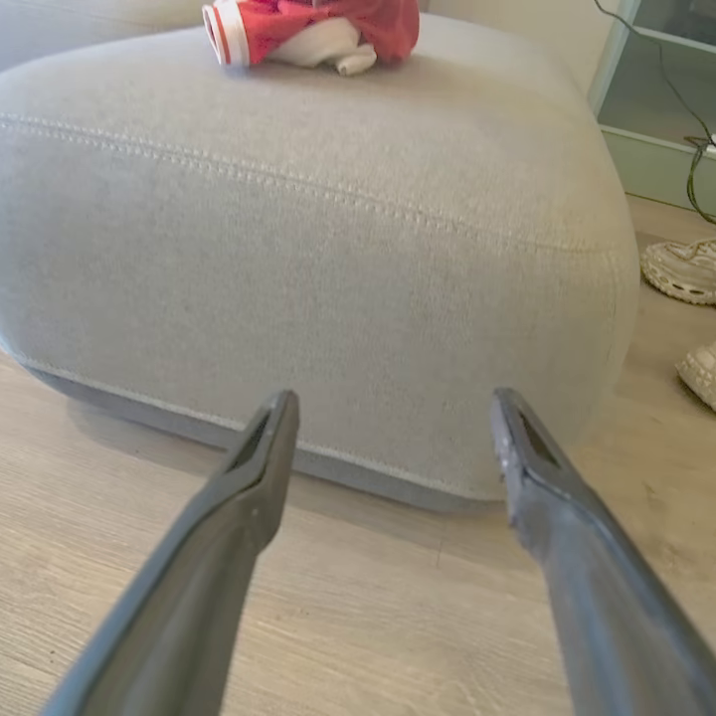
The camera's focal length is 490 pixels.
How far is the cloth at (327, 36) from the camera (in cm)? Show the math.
True size ≈ 17.2 cm
Endpoints: (210, 36), (417, 36)
Size in pixels = 417 − 210 = 207 px
Depth = focal length × true size ÷ size in pixels = 490 × 17.2 ÷ 207 = 40.7 cm
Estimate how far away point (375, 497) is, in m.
0.531
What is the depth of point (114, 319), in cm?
38.2
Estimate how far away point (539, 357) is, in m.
0.331
